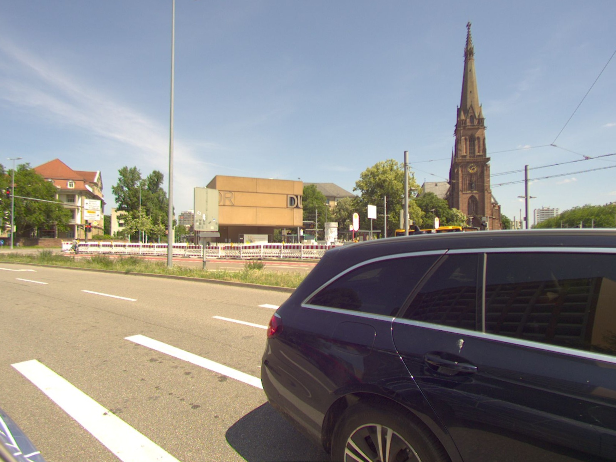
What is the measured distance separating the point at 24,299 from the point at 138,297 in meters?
2.88

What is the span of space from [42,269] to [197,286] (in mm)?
13098

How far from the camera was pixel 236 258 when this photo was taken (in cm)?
3056

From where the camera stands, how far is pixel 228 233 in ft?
135

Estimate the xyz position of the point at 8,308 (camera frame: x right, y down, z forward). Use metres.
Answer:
(-6.52, 1.64, 8.26)

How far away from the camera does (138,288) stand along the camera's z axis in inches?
440

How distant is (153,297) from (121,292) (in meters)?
1.55

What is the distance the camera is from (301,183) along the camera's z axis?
40716mm

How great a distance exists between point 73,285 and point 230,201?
2589 cm

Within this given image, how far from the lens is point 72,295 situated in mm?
10074

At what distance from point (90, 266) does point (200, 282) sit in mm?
9766

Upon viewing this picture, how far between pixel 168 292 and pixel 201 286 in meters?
1.16

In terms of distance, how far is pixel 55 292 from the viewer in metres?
10.6

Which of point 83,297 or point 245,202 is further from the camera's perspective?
point 245,202

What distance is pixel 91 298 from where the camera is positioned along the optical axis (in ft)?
31.0

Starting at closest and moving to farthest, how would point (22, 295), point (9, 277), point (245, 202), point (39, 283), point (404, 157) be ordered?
point (22, 295) → point (39, 283) → point (9, 277) → point (404, 157) → point (245, 202)

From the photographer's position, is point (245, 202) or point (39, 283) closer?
point (39, 283)

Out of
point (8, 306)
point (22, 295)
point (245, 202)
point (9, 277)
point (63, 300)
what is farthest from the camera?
point (245, 202)

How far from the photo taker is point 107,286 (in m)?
11.9

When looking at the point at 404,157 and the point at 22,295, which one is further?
the point at 404,157

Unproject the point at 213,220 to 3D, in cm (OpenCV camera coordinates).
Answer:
(-378, -39, 1514)

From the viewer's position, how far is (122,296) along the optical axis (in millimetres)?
9778

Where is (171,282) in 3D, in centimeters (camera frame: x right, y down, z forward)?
(-463, 167, 1289)
